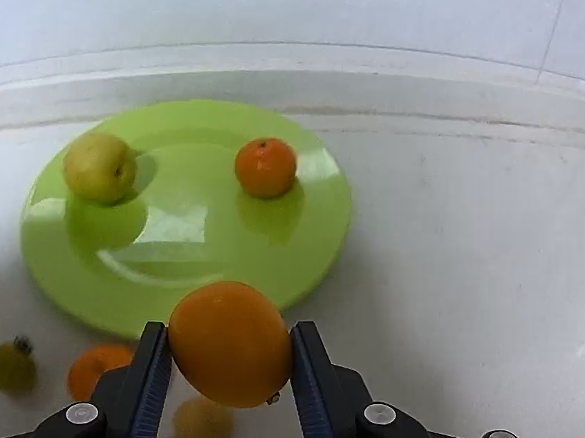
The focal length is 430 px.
The breadth of the small orange fruit near (229, 337) is about 3.1 centimeters.
The estimated depth of the small orange fruit near (229, 337) from the camera is 10.6 centimeters.
A string stretched from the small orange fruit near (229, 337) to the green plate near (117, 266) would measure 16.5 centimeters.
